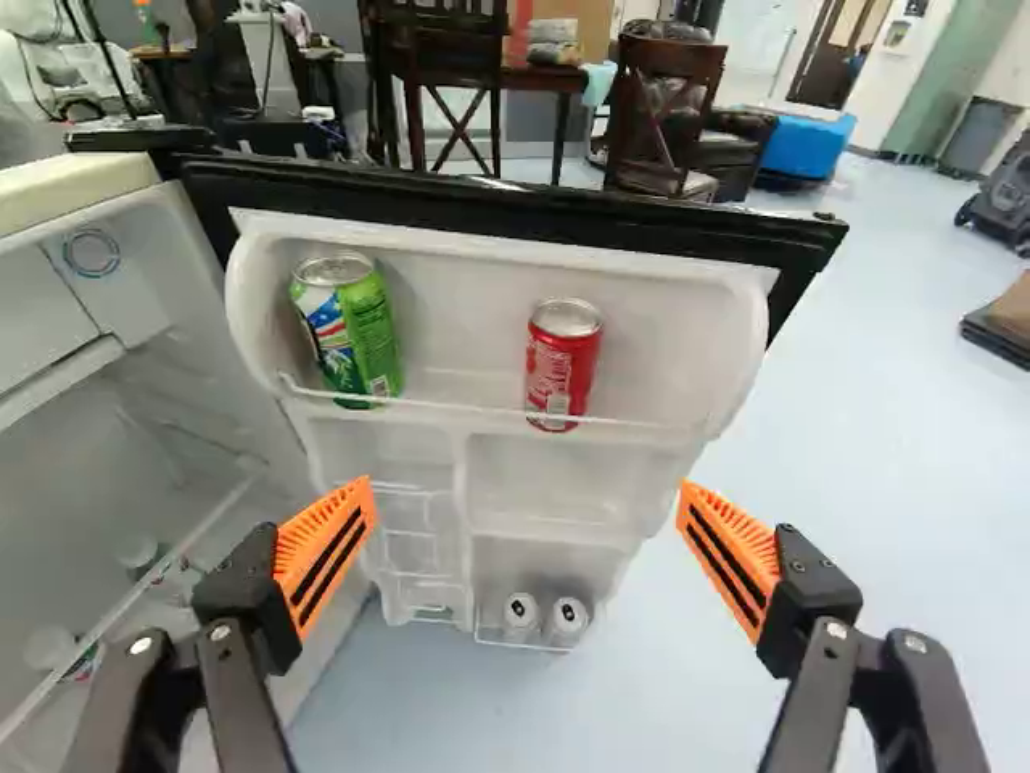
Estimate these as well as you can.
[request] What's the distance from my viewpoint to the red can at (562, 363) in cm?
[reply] 27.9
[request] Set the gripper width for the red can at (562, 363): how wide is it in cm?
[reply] 5.1
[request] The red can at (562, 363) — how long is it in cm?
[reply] 10.9
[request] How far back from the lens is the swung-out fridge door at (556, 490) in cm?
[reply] 46.0
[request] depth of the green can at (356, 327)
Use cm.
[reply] 27.5
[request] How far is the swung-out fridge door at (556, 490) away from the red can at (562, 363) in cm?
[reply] 22.5
